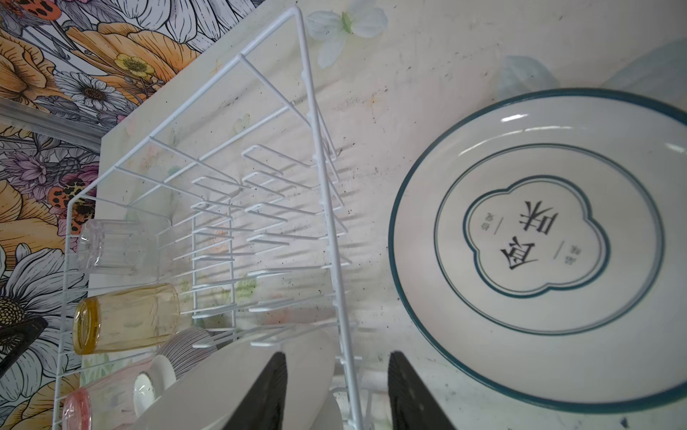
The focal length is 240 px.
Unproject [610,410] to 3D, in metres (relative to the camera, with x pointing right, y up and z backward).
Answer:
(0.143, -0.089, -0.125)

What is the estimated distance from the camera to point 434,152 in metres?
0.183

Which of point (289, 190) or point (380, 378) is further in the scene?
point (289, 190)

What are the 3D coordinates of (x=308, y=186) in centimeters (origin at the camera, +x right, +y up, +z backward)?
(-3.3, 4.5, -28.2)

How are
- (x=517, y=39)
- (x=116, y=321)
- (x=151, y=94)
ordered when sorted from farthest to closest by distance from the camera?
(x=151, y=94), (x=116, y=321), (x=517, y=39)

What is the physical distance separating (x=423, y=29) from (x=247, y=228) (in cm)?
29.0

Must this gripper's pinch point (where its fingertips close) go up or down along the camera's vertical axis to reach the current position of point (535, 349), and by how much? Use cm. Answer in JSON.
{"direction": "down", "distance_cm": 2.1}

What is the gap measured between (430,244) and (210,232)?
325 mm

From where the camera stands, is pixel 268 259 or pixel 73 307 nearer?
pixel 268 259

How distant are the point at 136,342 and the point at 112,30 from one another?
49.2 centimetres

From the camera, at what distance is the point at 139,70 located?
0.500 m

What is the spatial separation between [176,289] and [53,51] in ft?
1.593

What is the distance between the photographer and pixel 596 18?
6.61 inches

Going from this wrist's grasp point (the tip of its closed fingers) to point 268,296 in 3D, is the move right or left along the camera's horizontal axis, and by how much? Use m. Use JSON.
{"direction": "left", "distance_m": 0.083}

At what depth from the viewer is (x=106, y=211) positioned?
1.963 feet

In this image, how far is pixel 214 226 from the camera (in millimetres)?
365

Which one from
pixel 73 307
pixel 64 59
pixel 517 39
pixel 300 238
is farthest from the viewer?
pixel 73 307

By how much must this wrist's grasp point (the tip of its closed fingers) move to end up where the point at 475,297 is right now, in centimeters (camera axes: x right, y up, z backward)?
(10.1, 0.4, -7.9)

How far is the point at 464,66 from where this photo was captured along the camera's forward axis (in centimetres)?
20.8

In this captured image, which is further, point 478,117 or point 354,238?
point 354,238

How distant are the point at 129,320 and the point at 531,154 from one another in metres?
0.457

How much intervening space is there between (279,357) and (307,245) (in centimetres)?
18.9

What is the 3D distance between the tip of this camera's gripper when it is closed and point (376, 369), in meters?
0.149

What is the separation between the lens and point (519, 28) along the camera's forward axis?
0.624 feet

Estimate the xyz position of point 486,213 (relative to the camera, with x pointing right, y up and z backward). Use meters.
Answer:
(0.108, 0.010, -0.173)

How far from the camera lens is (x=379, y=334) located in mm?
222

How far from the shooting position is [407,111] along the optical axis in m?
0.230
